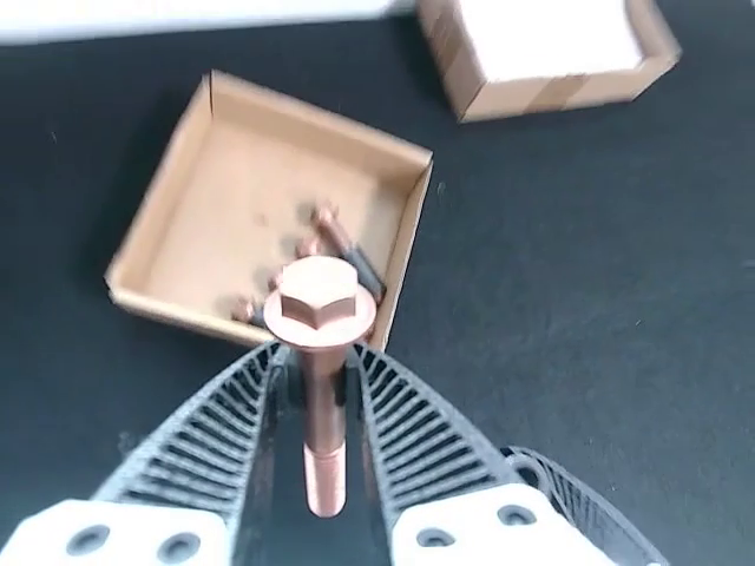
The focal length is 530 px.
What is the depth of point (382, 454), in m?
0.094
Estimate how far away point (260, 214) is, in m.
0.358
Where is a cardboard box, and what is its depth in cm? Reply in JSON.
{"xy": [253, 153], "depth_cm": 36.9}
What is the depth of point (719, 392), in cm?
40.0
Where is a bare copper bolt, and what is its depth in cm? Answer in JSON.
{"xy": [326, 223], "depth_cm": 36.6}
